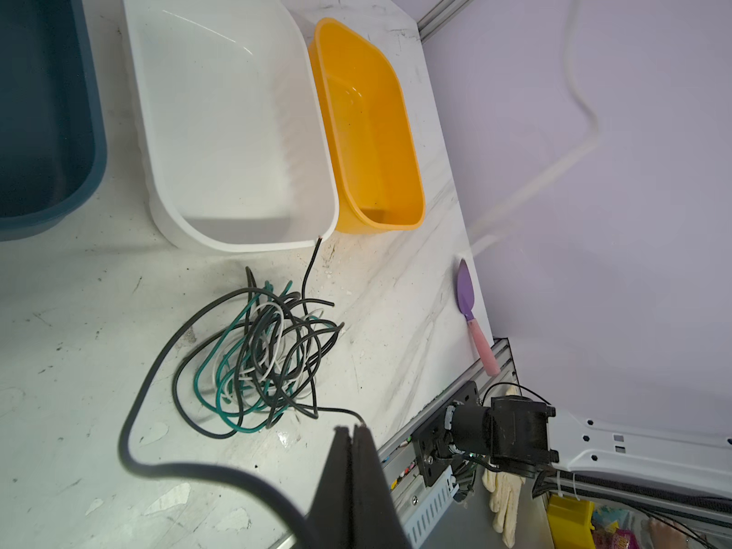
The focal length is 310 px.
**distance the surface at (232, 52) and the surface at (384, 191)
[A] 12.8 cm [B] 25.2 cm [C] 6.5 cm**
B

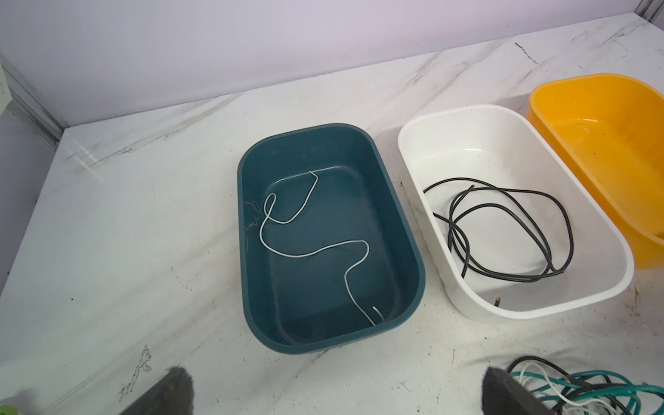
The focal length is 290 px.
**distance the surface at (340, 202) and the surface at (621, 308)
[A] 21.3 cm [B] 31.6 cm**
B

